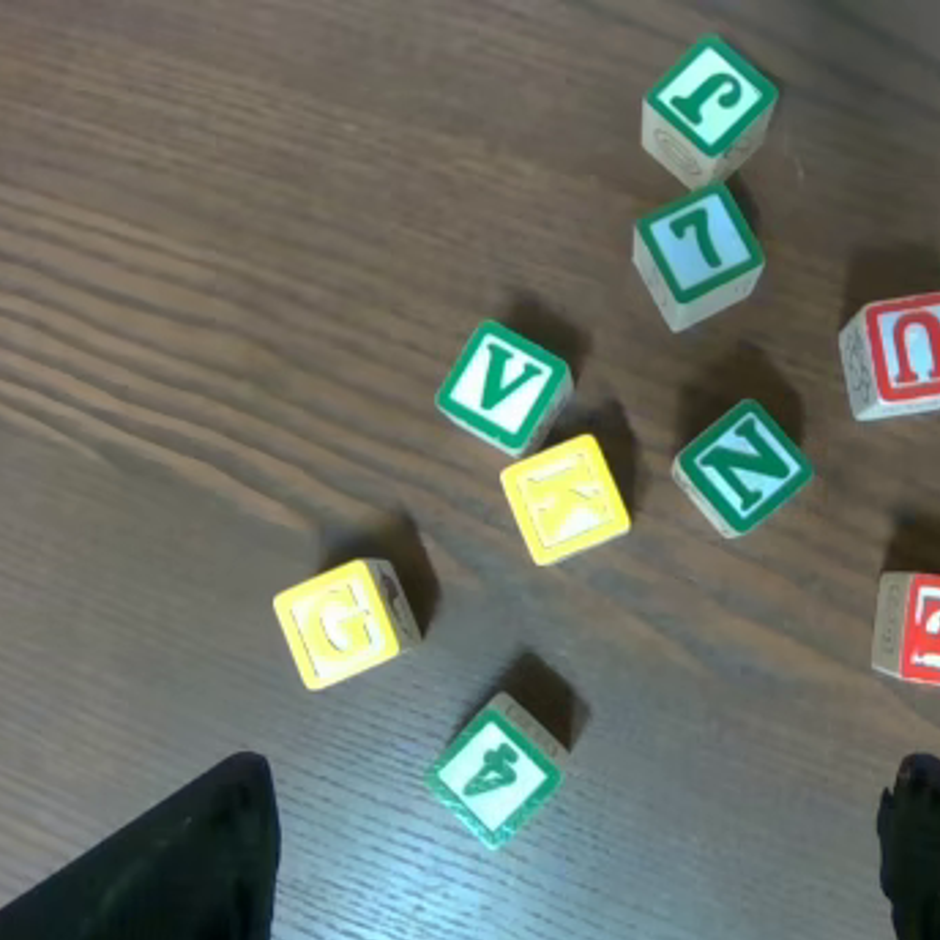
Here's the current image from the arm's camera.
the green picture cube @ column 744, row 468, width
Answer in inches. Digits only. 1.3
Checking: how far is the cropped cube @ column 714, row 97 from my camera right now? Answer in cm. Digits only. 26.6
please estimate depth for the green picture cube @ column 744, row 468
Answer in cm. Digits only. 25.5
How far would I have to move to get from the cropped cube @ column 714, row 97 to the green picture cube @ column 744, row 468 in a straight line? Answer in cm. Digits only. 11.3
